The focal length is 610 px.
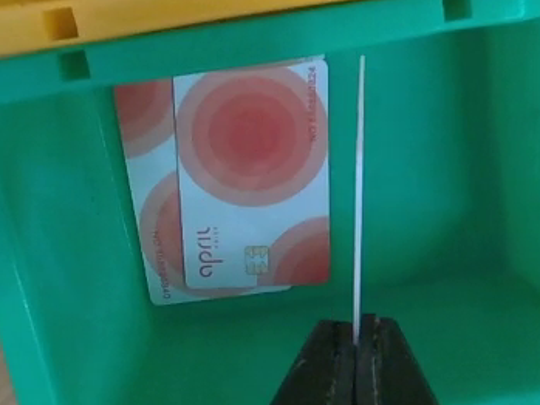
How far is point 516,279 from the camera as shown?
0.216 m

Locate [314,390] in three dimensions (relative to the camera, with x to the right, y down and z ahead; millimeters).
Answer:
(5, 22, 73)

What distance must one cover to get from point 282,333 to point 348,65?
9.6 centimetres

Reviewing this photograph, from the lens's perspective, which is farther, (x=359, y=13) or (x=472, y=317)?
(x=472, y=317)

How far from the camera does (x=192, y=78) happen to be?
0.697ft

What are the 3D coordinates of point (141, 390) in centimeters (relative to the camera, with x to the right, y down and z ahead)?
(-3.9, 5.9, 20.5)

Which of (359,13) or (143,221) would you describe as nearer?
(359,13)

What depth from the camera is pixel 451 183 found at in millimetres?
222

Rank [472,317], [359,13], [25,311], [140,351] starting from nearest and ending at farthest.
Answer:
[359,13] < [25,311] < [472,317] < [140,351]

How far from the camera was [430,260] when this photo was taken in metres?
0.229

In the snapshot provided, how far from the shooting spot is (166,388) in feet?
0.664

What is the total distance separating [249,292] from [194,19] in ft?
0.418

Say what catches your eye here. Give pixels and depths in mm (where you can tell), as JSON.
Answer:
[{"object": "thin card", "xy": [361, 187]}, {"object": "green bin", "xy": [511, 280], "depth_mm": 216}]

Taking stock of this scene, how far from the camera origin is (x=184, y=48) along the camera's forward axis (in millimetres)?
138

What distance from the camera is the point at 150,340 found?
0.230 m

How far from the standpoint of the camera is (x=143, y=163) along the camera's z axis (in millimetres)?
223

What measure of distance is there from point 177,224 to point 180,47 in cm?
10.3

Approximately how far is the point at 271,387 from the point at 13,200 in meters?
0.090
